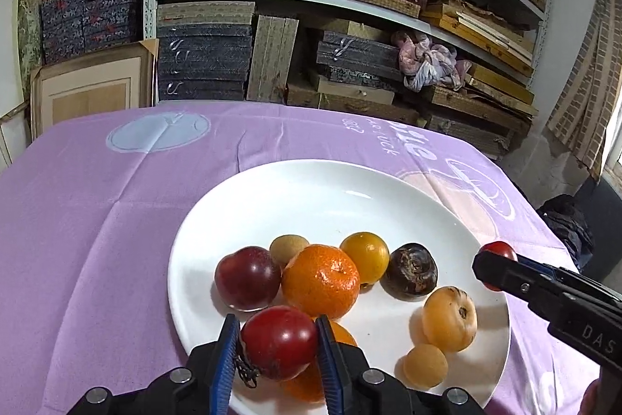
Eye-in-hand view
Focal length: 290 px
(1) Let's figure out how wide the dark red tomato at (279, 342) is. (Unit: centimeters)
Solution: roughly 2.9 cm
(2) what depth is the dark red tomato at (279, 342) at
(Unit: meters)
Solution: Estimated at 0.098 m.
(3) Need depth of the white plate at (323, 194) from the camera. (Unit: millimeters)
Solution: The depth is 270 mm.
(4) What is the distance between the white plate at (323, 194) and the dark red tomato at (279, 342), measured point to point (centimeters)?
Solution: My estimate is 19.7 cm.
